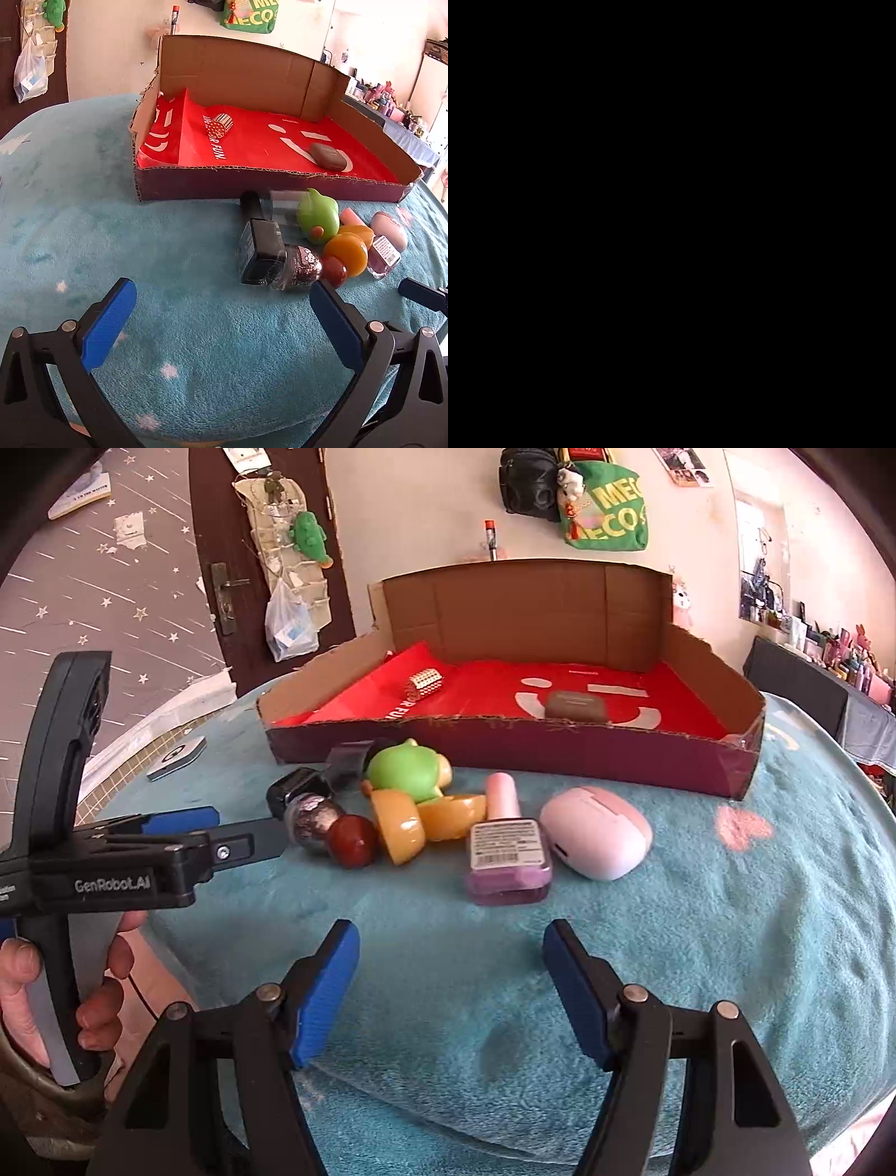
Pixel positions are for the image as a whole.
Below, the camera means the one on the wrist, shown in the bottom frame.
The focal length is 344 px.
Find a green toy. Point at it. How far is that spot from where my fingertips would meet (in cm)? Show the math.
Where the fingertips would meet: at (451, 931), depth: about 12.9 cm
Green toy: at (409, 772), depth: about 17.2 cm
Ahead = object depth - fingertip depth = 17.2 - 12.9 = 4.3 cm
Right of the fingertips: about -2.1 cm
Down from the fingertips: about -6.9 cm
Straight-line distance = sqrt(ahead^2 + right^2 + down^2) = sqrt(4.3^2 + (-2.1)^2 + (-6.9)^2) = 8.4 cm
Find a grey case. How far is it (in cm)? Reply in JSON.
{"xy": [577, 706], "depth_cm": 22.8}
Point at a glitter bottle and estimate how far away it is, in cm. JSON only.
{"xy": [313, 822], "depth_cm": 16.2}
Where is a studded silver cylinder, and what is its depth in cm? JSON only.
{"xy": [421, 684], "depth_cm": 30.4}
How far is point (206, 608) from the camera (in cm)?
59.7
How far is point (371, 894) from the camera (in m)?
0.151
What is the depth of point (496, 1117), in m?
0.078
